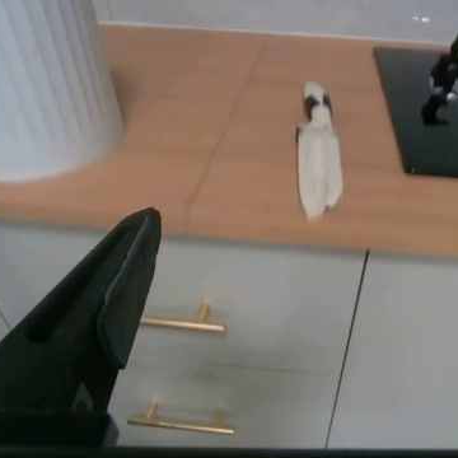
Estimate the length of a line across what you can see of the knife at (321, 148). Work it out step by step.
Physical size ≈ 4.3 cm
Edge pixels: (297, 150), (339, 148)
Size in the image = √((339 − 297)² + (150 − 148)²) = 42 px
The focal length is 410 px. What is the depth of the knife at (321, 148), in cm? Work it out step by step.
Distance from the camera = focal length × physical size / size in the image = 410 × 4.3 / 42 = 42.0 cm
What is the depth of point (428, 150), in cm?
44.9
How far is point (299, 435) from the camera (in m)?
0.666
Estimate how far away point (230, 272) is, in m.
0.402
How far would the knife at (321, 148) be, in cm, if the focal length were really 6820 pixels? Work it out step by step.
Distance from the camera = focal length × physical size / size in the image = 6820 × 4.3 / 42 = 698.2 cm
